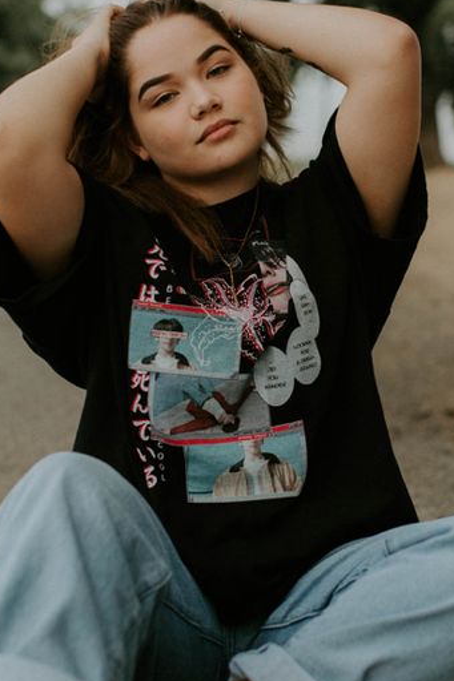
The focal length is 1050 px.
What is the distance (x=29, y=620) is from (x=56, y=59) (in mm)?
1146

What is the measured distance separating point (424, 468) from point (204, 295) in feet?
6.61

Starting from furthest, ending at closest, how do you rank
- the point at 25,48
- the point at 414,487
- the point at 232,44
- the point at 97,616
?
the point at 25,48 > the point at 414,487 > the point at 232,44 > the point at 97,616

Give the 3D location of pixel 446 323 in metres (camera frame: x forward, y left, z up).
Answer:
(6.45, -1.35, 0.10)

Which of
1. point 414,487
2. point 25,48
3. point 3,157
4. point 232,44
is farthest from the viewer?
point 25,48

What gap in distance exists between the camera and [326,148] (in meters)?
2.19

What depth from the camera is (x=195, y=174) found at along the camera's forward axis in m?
2.11

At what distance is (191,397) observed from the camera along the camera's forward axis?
2.00 metres

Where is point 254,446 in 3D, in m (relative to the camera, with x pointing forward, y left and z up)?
(1.97, -0.05, -0.20)

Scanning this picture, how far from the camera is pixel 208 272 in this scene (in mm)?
2101

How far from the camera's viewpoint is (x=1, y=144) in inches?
74.7

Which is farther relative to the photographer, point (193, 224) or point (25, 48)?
point (25, 48)

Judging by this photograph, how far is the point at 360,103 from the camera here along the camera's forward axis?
7.04ft

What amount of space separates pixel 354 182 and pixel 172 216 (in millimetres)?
378

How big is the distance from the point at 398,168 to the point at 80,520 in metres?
0.98

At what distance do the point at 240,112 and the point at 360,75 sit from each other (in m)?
0.27

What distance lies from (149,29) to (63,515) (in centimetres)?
108

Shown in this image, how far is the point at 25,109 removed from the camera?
1938 mm

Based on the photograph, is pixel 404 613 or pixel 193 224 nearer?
pixel 404 613

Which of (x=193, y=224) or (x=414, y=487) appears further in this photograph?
(x=414, y=487)

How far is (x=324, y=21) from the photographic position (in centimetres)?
223

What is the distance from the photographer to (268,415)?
2.01m

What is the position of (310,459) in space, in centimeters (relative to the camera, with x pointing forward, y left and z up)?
(200, -16, -23)
